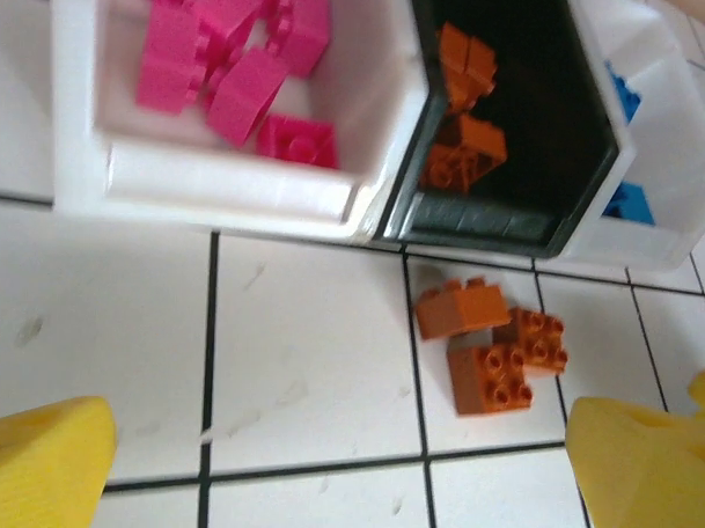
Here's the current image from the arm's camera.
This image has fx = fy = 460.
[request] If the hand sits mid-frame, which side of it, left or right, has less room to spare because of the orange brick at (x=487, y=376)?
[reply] right
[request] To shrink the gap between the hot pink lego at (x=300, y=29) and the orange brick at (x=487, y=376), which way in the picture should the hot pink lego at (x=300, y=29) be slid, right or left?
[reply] right
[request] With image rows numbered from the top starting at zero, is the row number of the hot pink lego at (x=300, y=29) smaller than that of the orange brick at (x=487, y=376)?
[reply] yes
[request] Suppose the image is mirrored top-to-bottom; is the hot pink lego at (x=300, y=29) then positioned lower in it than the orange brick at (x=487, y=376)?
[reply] yes
